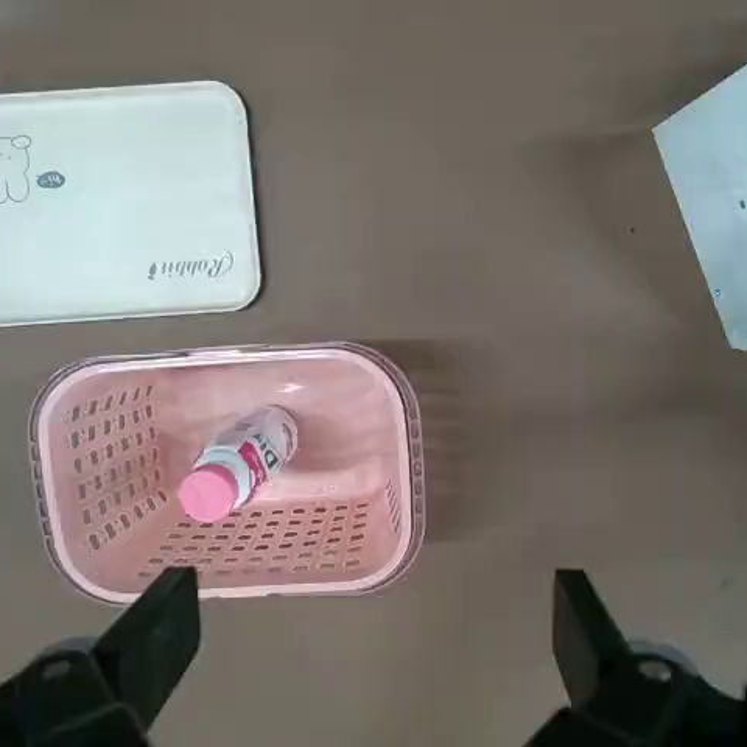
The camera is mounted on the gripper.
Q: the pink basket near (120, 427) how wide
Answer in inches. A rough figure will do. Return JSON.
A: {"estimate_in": 8}
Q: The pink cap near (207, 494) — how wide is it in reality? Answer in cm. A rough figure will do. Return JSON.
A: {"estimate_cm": 4}
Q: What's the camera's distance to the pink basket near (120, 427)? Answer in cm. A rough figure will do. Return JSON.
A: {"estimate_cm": 55}
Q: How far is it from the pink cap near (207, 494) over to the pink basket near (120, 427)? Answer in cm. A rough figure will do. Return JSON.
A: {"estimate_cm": 18}
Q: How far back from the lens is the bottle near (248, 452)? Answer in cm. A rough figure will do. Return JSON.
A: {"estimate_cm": 48}
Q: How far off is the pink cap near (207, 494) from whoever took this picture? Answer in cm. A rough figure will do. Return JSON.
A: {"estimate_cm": 43}
